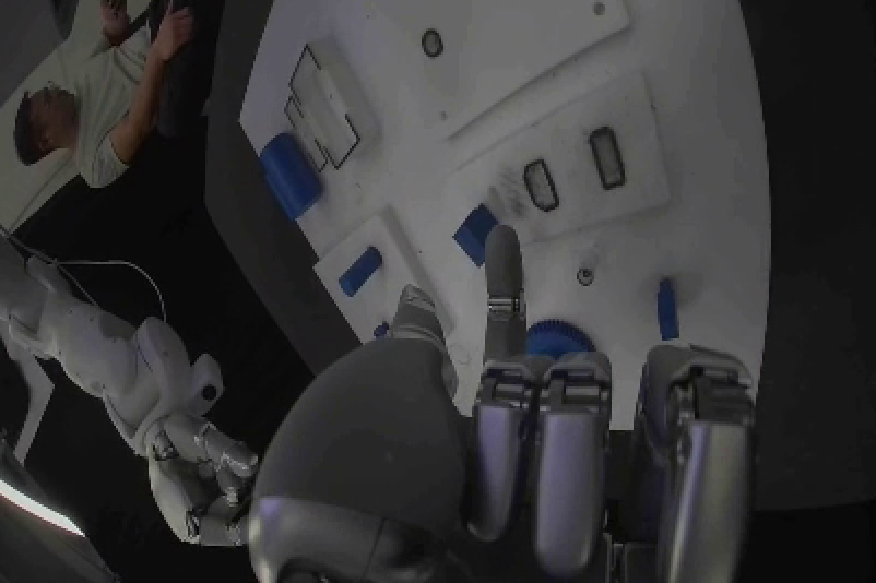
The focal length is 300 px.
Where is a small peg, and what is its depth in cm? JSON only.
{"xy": [472, 232], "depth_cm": 15.9}
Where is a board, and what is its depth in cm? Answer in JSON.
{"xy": [518, 1], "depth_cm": 9.9}
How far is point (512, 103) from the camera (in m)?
0.138
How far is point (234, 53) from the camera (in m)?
0.211
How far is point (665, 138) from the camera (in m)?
0.108
